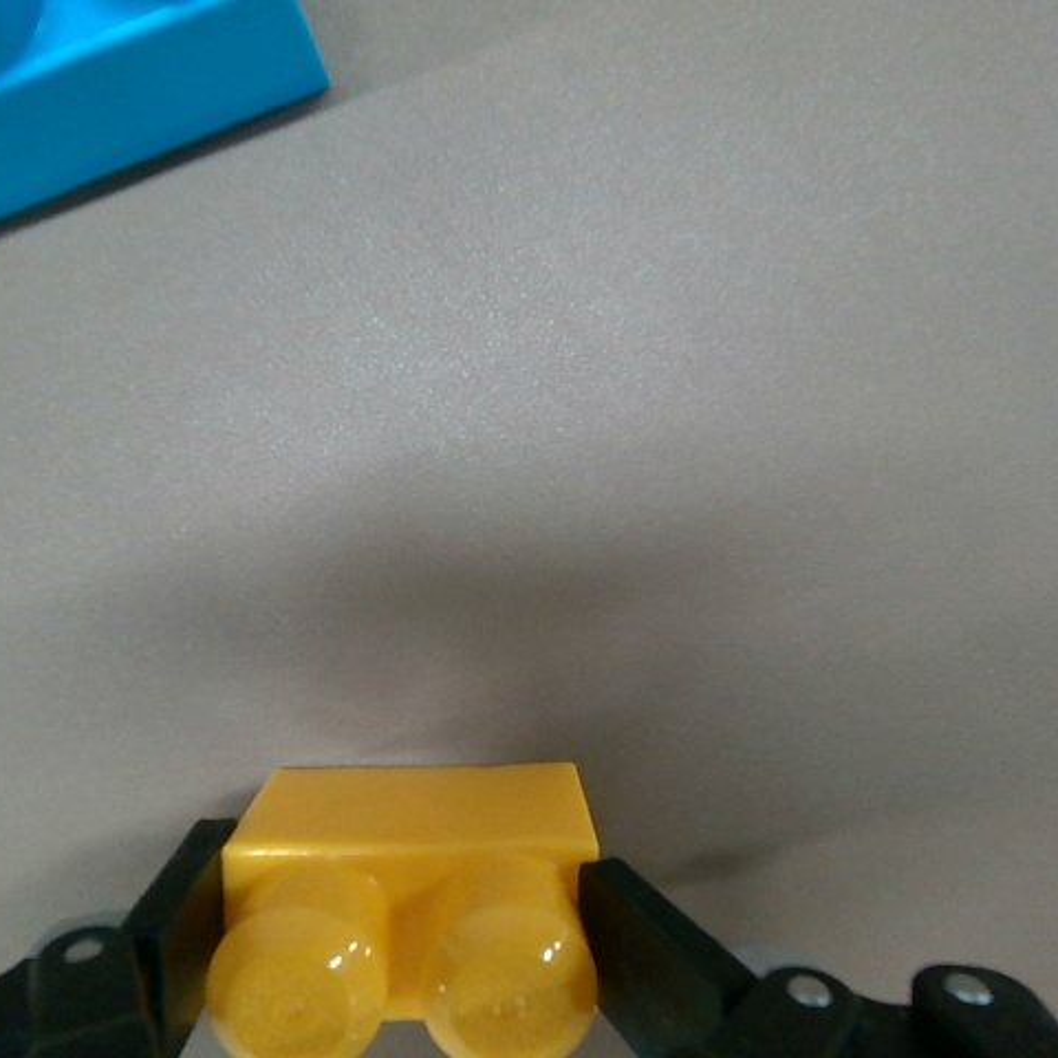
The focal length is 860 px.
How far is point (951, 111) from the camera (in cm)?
16.2
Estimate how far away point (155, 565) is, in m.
0.170
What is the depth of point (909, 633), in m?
0.171
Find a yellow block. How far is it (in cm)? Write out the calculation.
Location: (393, 893)
Edges: (228, 911), (574, 911)
Apparent size = 574 - 228 = 346 px
Physical size ≈ 5.7 cm
Depth = focal length · physical size / apparent size = 860 · 5.7 / 346 = 14.2 cm
